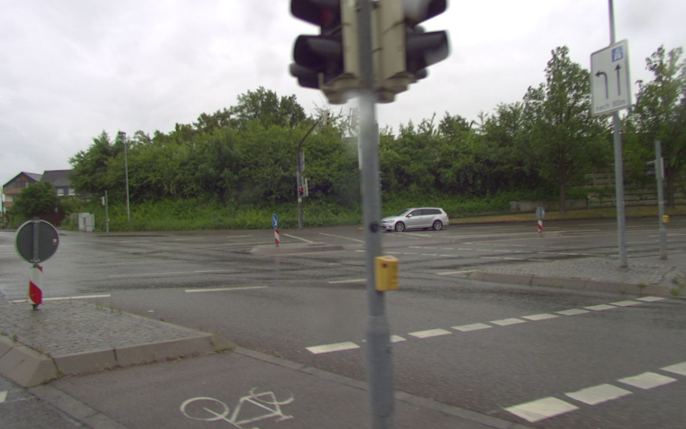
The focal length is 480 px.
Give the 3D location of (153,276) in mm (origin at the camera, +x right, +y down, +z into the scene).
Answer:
(-4609, 1472, 11484)

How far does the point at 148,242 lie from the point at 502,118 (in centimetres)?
3141

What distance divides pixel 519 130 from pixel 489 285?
112 ft

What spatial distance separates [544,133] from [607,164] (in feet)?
36.3

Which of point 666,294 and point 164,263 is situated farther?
point 164,263

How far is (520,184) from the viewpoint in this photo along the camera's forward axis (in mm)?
43148

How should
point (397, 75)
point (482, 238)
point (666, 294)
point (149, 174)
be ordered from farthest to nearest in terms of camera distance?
point (149, 174)
point (482, 238)
point (666, 294)
point (397, 75)

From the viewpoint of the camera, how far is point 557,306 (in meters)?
23.0

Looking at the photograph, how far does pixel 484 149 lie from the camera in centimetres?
3998

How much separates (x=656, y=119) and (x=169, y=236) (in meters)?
39.1

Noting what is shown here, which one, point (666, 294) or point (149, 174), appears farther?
point (149, 174)

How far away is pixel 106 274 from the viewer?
12070 millimetres

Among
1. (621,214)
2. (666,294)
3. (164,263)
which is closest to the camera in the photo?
(666,294)

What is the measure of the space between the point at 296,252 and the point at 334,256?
1988mm

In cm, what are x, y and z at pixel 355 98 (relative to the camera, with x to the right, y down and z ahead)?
(7, -68, 289)

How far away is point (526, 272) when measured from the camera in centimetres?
1056

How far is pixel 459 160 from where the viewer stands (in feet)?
136

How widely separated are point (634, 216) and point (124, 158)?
4476cm

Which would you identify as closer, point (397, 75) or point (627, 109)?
point (397, 75)

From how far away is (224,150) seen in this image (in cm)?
3780

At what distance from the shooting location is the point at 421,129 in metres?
42.5

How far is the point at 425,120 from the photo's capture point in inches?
1671

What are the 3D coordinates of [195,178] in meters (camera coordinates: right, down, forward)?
(-12.56, -2.93, 40.17)
